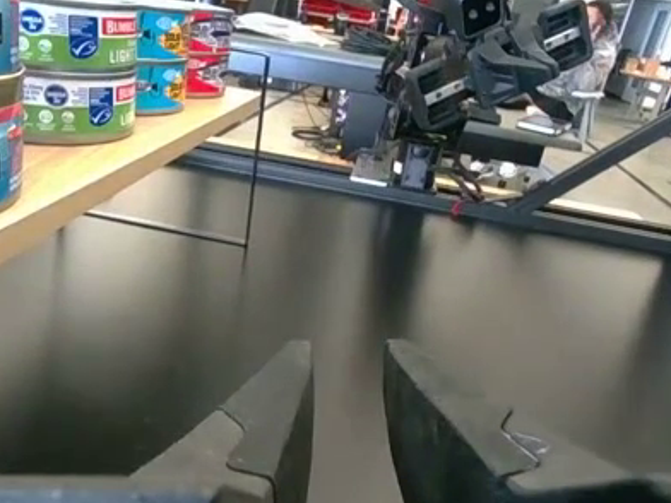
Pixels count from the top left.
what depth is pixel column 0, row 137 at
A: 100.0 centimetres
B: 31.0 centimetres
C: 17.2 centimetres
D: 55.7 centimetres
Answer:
C
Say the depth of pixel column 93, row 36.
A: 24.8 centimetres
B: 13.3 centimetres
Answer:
A
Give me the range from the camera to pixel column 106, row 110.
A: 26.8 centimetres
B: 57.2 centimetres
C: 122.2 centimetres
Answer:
A
